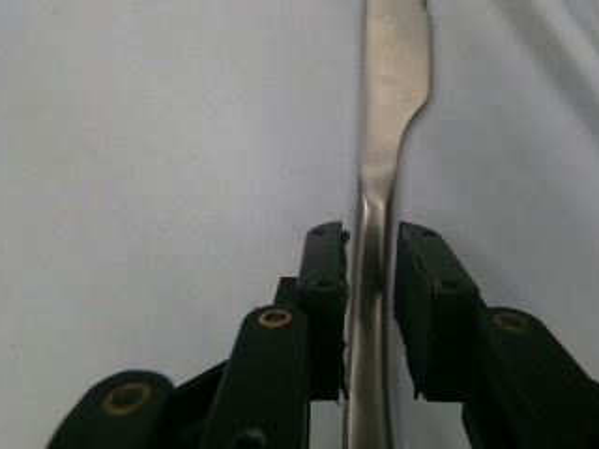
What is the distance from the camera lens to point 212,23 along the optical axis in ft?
0.420

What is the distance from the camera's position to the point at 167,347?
5.12 inches

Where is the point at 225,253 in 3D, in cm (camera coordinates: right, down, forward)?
(-2.2, 0.9, 12.8)

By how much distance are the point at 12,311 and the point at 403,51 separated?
0.484 ft

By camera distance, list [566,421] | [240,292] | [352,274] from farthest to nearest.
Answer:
[240,292] → [352,274] → [566,421]

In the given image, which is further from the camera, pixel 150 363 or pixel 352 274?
pixel 150 363

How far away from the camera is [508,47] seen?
11.9cm

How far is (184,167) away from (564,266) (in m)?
0.120

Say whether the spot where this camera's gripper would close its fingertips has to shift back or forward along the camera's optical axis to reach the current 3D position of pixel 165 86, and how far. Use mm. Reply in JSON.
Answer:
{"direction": "forward", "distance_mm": 18}

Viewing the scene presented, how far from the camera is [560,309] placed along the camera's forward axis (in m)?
0.116

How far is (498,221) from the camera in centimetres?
11.9

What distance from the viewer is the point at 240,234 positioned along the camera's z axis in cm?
12.7

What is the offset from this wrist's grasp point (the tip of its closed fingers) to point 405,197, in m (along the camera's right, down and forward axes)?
(0.015, -0.015, 0.011)

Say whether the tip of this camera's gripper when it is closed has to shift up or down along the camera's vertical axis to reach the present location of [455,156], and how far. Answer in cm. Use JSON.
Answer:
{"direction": "up", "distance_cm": 2.7}

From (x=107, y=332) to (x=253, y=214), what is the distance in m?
0.059

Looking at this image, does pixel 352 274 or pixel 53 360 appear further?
pixel 53 360

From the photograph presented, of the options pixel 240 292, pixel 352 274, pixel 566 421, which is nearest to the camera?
pixel 566 421

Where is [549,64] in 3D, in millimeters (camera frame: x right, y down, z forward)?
(76, -49, 118)

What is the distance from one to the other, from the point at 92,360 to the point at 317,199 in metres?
0.087

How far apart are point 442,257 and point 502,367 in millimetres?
28

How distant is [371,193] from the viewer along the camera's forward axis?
0.401 feet

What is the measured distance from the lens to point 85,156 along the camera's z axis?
0.434 ft

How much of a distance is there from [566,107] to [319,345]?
10.6 cm

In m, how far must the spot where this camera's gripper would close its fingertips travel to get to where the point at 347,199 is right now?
0.019

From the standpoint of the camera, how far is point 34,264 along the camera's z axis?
134 millimetres

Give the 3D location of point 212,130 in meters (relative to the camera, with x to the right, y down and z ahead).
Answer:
(-0.027, -0.029, 0.128)
